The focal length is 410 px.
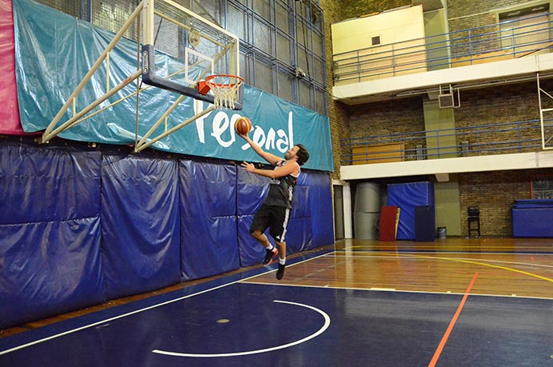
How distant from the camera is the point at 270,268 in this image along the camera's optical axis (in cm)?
809

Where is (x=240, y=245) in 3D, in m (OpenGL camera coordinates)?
(-0.71, -1.23, -8.23)

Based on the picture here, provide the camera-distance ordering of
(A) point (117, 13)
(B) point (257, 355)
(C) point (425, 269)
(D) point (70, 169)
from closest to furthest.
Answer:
(B) point (257, 355)
(D) point (70, 169)
(A) point (117, 13)
(C) point (425, 269)

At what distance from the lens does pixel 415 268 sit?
294 inches

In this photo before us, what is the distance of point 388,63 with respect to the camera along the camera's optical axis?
43.8ft

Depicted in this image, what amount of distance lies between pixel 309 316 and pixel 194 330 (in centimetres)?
126

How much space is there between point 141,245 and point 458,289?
178 inches

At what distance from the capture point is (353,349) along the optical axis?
3424 millimetres

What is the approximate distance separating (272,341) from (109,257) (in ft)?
9.61

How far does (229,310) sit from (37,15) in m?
4.19

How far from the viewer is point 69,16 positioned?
529 centimetres

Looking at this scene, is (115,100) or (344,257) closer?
(115,100)

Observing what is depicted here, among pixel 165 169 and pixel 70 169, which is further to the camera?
pixel 165 169

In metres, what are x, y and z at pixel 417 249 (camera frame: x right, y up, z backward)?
(3.54, -1.67, -10.30)

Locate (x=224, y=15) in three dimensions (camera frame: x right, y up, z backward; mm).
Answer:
(-1070, 3483, -8516)

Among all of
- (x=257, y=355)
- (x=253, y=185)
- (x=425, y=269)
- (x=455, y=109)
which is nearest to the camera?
(x=257, y=355)

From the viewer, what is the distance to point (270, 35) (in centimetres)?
1044

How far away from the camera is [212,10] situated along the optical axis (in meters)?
8.20

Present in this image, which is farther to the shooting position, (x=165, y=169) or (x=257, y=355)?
(x=165, y=169)

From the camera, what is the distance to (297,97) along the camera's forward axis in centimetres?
1148

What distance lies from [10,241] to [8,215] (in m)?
0.29

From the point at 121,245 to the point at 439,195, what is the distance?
35.1 feet

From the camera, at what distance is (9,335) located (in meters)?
4.14
